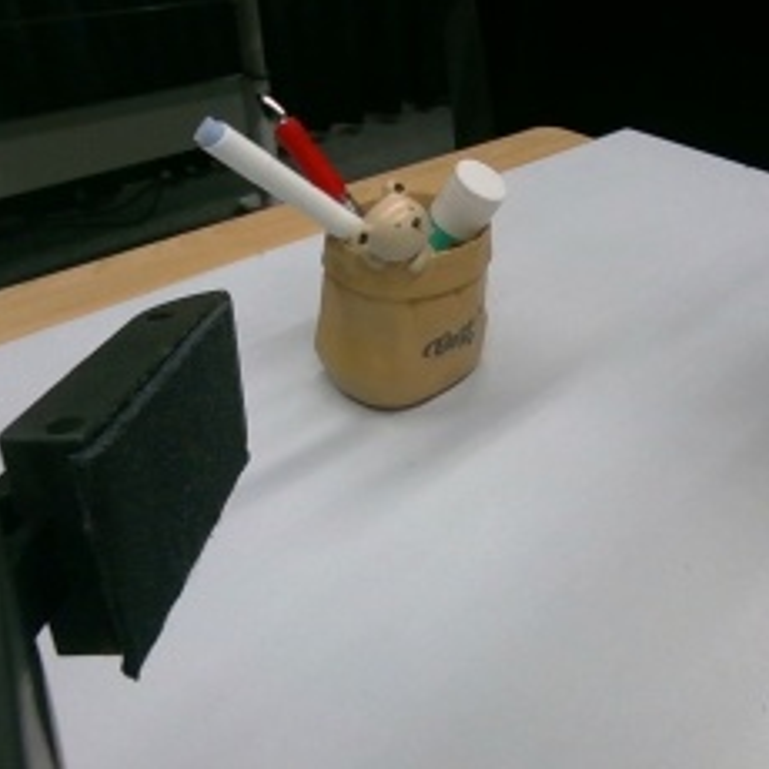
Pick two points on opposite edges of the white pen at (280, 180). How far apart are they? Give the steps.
True size: about 7.2 cm
Endpoints: (199, 127), (359, 232)
Size in pixels = sqrt((359 - 199)^2 + (232 - 127)^2) = 191 px
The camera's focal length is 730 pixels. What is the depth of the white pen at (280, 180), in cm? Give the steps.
Distance = focal length * true size / size in pixels = 730 * 7.2 / 191 = 27.5 cm
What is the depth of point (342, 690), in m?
0.231
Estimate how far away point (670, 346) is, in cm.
39.3
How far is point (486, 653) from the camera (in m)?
0.242
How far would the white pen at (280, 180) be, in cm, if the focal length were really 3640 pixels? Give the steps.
Distance = focal length * true size / size in pixels = 3640 * 7.2 / 191 = 137.2 cm
